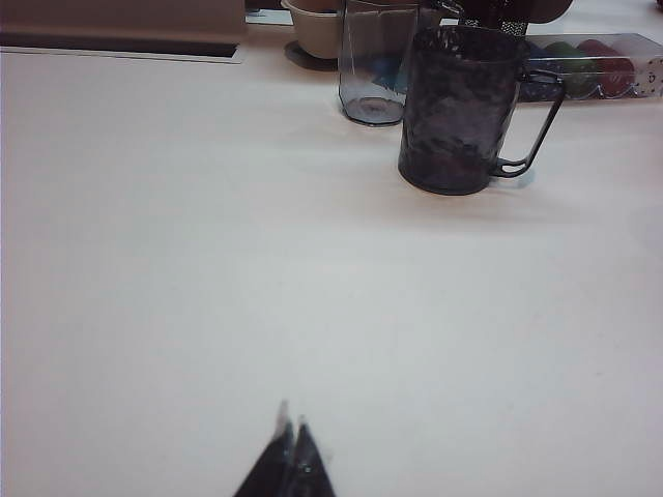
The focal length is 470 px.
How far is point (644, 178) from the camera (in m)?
0.375
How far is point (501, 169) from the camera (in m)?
0.354
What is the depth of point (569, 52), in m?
0.483
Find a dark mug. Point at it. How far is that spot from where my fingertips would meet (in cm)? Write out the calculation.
Where the fingertips would meet: at (293, 430), depth: about 9.6 cm
Dark mug: at (468, 71), depth: about 28.9 cm
Forward = object depth - fingertip depth = 28.9 - 9.6 = 19.3 cm
Right of the fingertips: about 8.9 cm
Down from the fingertips: about -14.4 cm
Distance = sqrt(forward^2 + right^2 + down^2) = sqrt(19.3^2 + 8.9^2 + (-14.4)^2) = 25.7 cm
